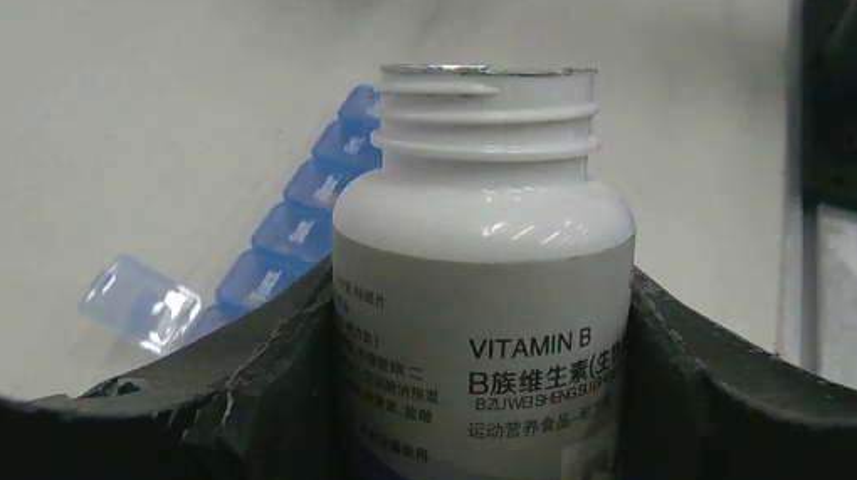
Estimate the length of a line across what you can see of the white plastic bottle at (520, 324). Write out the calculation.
True span ≈ 4.4 cm
Edges: (340, 324), (624, 324)
Apparent span = 624 - 340 = 284 px
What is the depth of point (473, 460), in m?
0.093
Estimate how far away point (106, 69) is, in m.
0.394
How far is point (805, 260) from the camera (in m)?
0.328
